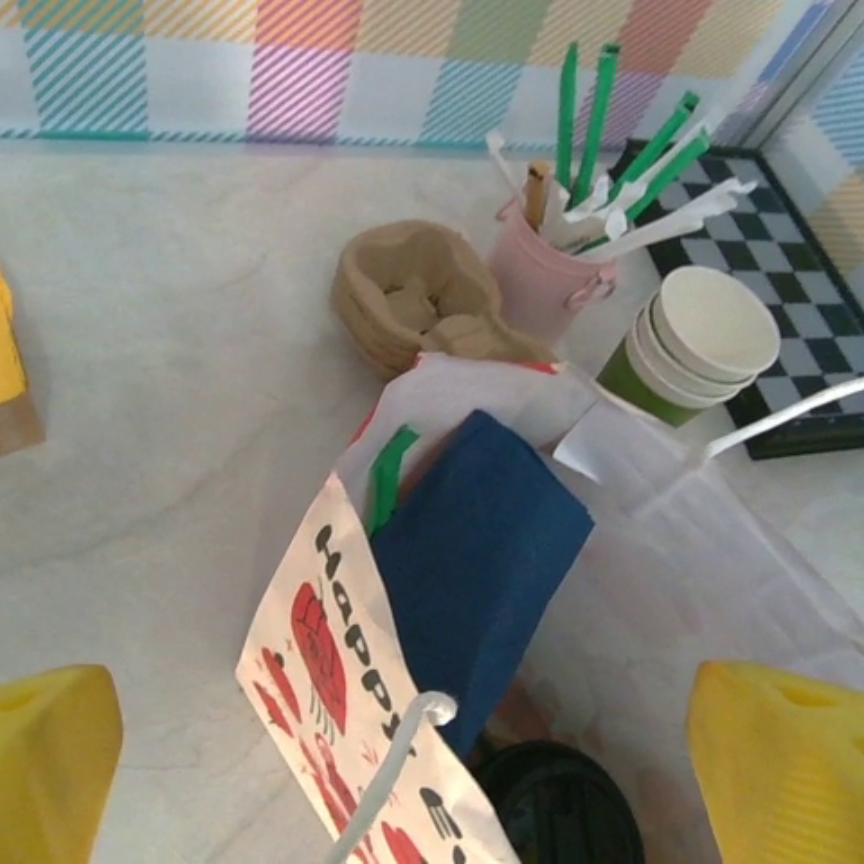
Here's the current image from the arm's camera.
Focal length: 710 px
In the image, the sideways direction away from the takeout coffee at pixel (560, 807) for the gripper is left.
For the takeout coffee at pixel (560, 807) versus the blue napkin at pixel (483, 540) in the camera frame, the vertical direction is down.
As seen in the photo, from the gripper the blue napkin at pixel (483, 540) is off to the right.
